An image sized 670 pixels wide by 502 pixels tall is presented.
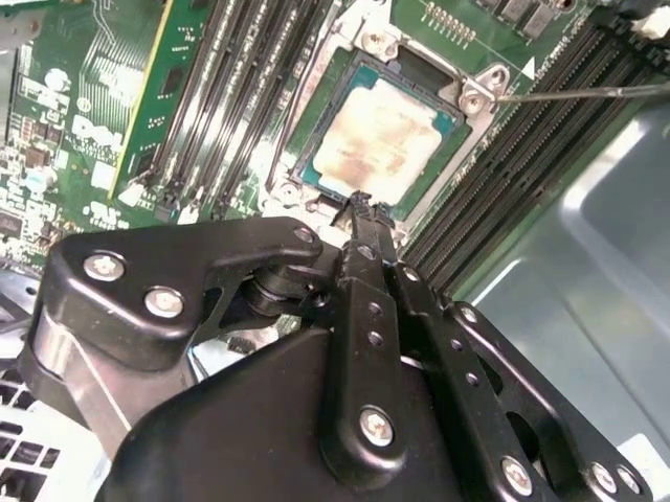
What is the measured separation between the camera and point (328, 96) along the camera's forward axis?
163 millimetres

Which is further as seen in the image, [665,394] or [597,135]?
[597,135]

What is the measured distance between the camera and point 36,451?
8.25 inches

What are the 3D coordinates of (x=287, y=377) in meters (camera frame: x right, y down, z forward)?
(-0.008, 0.022, 0.071)

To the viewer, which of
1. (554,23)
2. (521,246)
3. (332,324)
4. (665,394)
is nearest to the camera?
(332,324)

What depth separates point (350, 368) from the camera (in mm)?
71

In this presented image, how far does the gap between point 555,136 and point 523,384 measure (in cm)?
12.1

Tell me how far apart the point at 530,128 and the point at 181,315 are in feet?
0.536

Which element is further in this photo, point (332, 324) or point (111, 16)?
point (111, 16)

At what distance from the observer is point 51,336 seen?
0.224 ft

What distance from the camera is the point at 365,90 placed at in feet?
0.519

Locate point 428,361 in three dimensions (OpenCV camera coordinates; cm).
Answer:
(2.1, 2.5, 9.2)

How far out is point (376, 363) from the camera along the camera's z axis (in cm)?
7.5

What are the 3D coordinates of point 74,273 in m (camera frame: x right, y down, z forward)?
(-0.041, 0.004, 0.065)

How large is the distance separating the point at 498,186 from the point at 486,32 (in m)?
0.065

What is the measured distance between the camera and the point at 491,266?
0.215 m

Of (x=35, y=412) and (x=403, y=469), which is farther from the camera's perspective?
(x=35, y=412)

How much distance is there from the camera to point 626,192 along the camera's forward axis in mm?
170

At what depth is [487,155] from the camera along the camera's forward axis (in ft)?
0.593

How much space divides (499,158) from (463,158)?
0.052 feet

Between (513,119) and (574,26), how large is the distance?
38mm

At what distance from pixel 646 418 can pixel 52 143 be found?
0.783 feet

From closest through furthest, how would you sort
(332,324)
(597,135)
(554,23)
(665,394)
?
(332,324) < (665,394) < (554,23) < (597,135)
